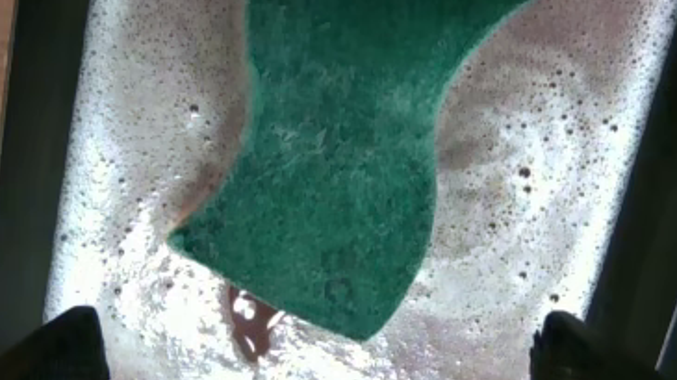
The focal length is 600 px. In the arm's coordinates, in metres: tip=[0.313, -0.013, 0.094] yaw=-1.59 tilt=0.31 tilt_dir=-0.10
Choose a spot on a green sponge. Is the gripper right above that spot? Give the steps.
Green sponge: pixel (353, 149)
Going straight down, the gripper lands at: (309, 215)
Error right in the image: about 0.012 m
Error up in the image: about 0.019 m
Image right, in the arm's axes = (cos(yaw), sin(yaw)) = (cos(-1.59), sin(-1.59)) = (-0.019, -1.000)
Image up, in the arm's axes = (-sin(yaw), cos(yaw)) = (1.000, -0.019)
Move = error right * image right + error up * image up = 0.012 * (-0.019, -1.000) + 0.019 * (1.000, -0.019) = (0.019, -0.012) m
Goal = tip + move = (0.313, -0.013) + (0.019, -0.012) = (0.332, -0.025) m
Distance to move = sqrt(0.019^2 + (-0.012)^2) = 0.022 m
Lined up (within 0.02 m)? 0.022 >= 0.02, so no
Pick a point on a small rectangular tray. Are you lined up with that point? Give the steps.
Small rectangular tray: pixel (75, 75)
Going straight down, the gripper lands at: (309, 215)
Error right in the image: about -0.072 m
Error up in the image: about 0.038 m
Image right, in the arm's axes = (cos(yaw), sin(yaw)) = (cos(-1.59), sin(-1.59)) = (-0.019, -1.000)
Image up, in the arm's axes = (-sin(yaw), cos(yaw)) = (1.000, -0.019)
Move = error right * image right + error up * image up = -0.072 * (-0.019, -1.000) + 0.038 * (1.000, -0.019) = (0.039, 0.071) m
Goal = tip + move = (0.313, -0.013) + (0.039, 0.071) = (0.352, 0.058) m
Distance to move = sqrt(0.039^2 + 0.071^2) = 0.081 m
Lined up (within 0.02 m)? 0.081 >= 0.02, so no
